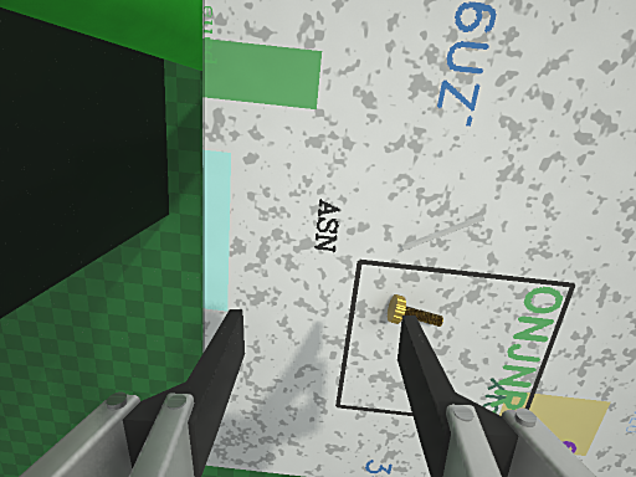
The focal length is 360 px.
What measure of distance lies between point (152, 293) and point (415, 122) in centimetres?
105.4

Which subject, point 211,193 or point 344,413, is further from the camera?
point 344,413

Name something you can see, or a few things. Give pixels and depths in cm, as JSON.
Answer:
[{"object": "bolt", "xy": [400, 309], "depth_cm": 23.6}]

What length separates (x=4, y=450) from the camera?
1319 mm

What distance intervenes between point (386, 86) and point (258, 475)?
1.468 meters

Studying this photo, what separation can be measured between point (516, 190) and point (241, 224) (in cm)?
17.5

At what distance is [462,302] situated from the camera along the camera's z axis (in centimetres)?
25.2

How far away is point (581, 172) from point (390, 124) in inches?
4.73

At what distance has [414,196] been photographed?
0.229m

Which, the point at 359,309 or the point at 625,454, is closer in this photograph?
the point at 359,309

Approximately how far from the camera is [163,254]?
1.038m

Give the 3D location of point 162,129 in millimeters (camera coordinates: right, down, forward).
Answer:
(-387, -270, 900)

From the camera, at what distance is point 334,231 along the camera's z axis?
239 mm

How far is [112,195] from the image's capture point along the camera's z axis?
0.720 metres

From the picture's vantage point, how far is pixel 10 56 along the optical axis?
0.464m

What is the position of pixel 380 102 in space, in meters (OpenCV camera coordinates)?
(0.037, -0.079, 0.212)

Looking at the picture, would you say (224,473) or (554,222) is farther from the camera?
(224,473)

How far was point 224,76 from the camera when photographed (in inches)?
8.29
